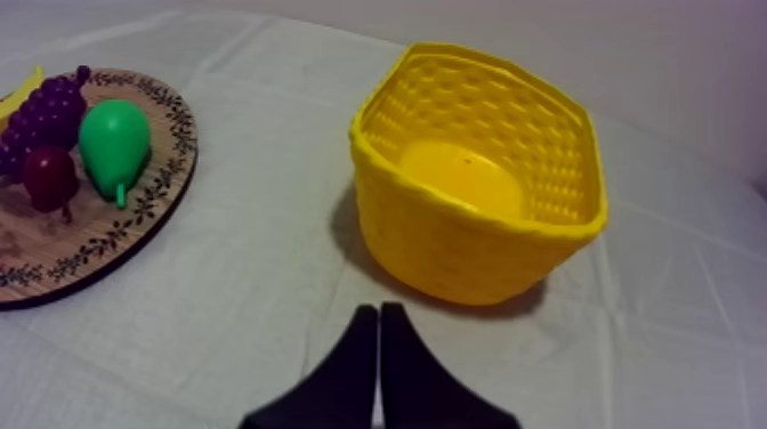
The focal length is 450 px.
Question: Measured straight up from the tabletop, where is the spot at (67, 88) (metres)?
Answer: 0.051

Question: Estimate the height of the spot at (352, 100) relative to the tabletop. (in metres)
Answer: 0.000

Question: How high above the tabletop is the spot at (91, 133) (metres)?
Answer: 0.051

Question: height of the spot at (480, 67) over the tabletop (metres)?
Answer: 0.094

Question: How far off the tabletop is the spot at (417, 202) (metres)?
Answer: 0.097

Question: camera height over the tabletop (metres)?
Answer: 0.266

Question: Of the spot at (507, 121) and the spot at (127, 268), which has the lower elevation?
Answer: spot at (127, 268)

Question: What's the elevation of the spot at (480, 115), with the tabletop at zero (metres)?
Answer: 0.044

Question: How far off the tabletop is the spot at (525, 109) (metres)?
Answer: 0.071

